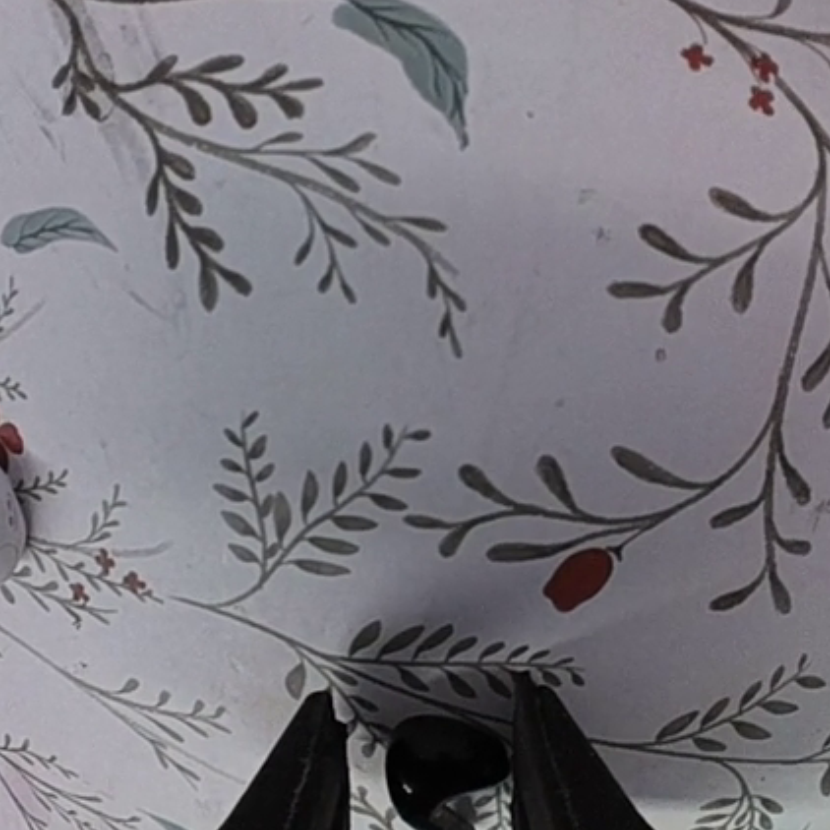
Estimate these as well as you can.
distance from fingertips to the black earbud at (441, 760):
0.9 cm
